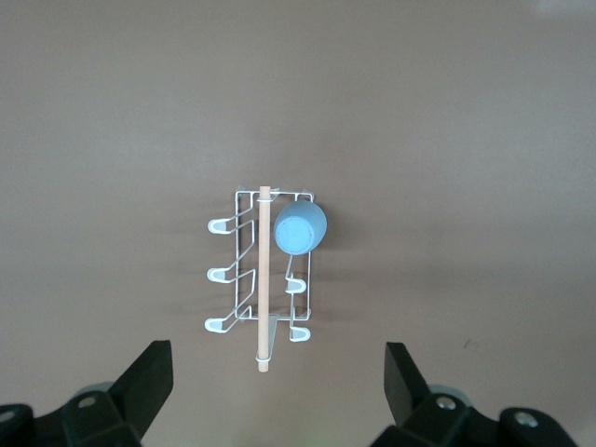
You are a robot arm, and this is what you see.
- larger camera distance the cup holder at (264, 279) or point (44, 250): point (44, 250)
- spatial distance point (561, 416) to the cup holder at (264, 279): 0.652 meters
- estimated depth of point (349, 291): 0.652 meters
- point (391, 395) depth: 0.137 meters
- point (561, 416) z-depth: 0.682 meters
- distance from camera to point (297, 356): 0.669 meters
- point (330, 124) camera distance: 0.612 meters
